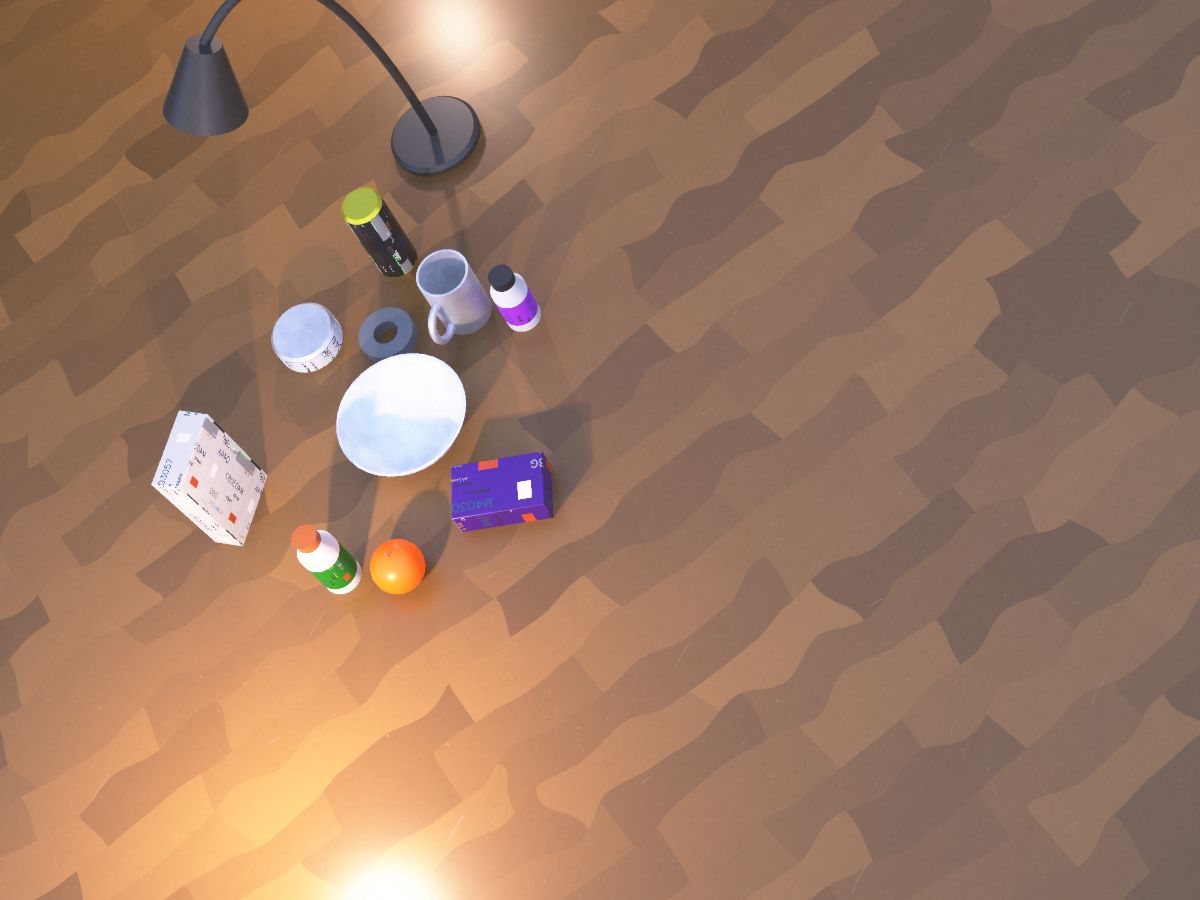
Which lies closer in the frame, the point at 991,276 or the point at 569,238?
the point at 991,276

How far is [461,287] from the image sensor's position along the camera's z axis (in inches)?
87.17

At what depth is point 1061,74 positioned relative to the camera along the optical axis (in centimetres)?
223.6

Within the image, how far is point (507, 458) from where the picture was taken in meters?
2.156

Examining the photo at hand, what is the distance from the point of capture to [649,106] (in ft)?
7.784

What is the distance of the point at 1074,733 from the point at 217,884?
93.8cm

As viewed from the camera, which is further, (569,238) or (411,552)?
(569,238)

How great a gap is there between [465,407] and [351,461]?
149 mm

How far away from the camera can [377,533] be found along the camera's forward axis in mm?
2203

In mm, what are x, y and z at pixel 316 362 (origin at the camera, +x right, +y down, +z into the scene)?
(-350, -108, 2307)

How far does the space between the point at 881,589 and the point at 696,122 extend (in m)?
0.676

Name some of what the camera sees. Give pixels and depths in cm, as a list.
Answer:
- mug (452, 295): 221.5 cm

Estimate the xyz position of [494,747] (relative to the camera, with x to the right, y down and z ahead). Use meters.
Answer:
(-0.116, 0.326, 2.047)

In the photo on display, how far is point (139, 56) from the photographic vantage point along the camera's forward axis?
8.662 feet

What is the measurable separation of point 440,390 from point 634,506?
0.293m

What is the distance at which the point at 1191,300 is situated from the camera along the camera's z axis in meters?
2.066

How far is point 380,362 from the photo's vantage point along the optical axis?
2249 millimetres

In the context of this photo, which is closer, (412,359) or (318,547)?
(318,547)
